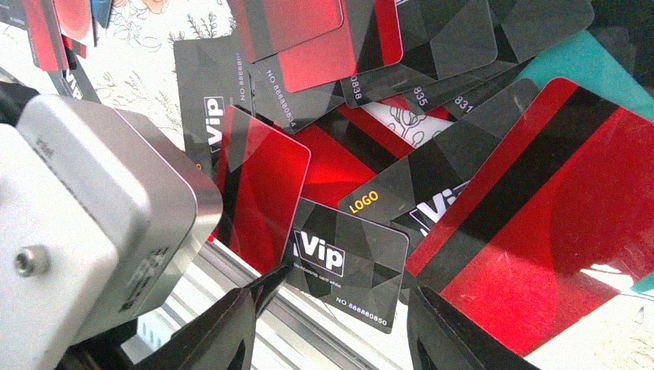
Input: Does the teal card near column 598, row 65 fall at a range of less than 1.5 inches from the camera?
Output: No.
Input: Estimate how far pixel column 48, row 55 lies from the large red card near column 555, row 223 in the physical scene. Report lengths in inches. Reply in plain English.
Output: About 13.9 inches.
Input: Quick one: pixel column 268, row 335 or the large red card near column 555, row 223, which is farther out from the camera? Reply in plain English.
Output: The more distant is pixel column 268, row 335.
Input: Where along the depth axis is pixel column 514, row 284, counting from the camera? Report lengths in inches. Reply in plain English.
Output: Close to 4.6 inches.
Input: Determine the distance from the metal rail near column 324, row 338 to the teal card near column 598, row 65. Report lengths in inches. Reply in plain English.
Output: approx 6.4 inches
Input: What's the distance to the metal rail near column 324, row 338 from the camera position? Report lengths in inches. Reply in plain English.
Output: That's 7.0 inches.
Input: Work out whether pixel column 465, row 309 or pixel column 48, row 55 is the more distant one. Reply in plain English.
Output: Pixel column 48, row 55 is more distant.
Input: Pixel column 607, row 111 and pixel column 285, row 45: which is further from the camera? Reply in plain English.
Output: Pixel column 285, row 45, I'd say.
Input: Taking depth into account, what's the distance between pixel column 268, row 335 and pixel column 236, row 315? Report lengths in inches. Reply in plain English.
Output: 5.3 inches or so.
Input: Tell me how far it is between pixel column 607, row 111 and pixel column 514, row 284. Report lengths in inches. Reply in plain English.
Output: Somewhere around 2.4 inches.
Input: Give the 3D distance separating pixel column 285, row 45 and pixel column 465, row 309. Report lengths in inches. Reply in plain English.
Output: approx 5.1 inches
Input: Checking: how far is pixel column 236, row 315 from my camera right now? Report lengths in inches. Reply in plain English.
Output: That's 3.1 inches.
